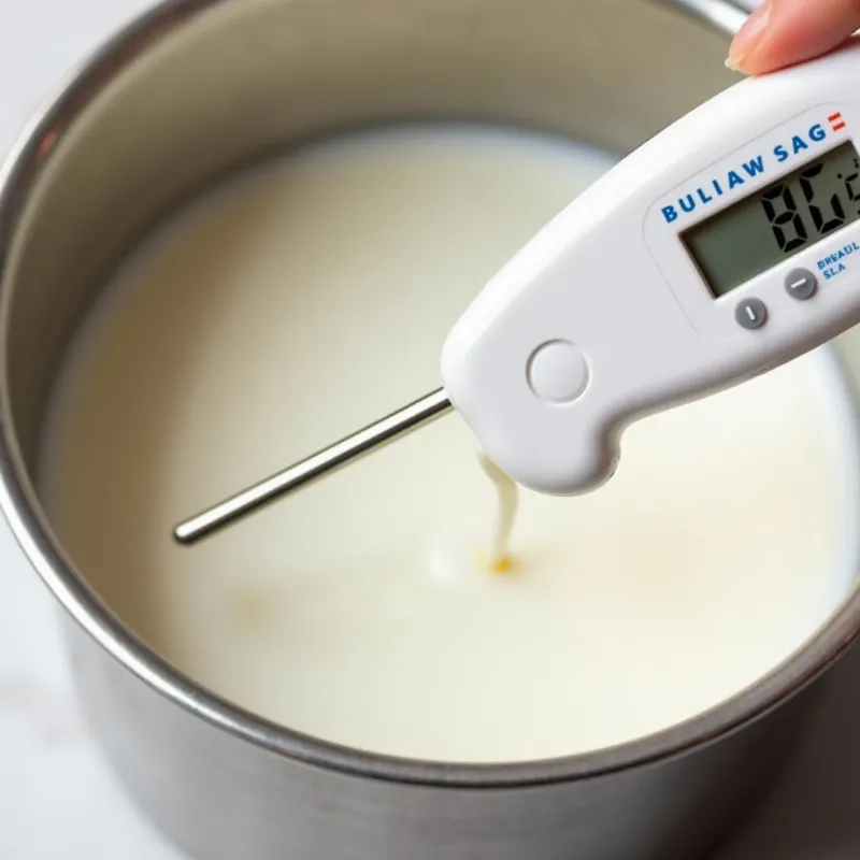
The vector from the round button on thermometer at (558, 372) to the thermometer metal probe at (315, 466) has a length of 71 mm.
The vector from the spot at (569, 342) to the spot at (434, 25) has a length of 155 mm.
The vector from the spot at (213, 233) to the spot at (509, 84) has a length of 87 mm.
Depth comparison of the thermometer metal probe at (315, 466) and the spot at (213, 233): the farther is the spot at (213, 233).
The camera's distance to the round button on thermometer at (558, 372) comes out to 368 mm.
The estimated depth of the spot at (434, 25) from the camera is 494 mm.
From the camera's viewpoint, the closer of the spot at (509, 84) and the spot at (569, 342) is the spot at (569, 342).
